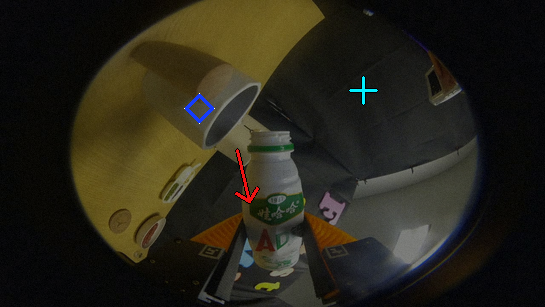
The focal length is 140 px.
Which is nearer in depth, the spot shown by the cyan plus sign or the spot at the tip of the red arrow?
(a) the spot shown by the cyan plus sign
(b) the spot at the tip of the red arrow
b
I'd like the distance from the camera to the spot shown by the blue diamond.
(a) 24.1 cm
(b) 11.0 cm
b
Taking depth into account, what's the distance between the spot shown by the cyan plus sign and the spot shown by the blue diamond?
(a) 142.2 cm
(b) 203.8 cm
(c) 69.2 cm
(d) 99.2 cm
d
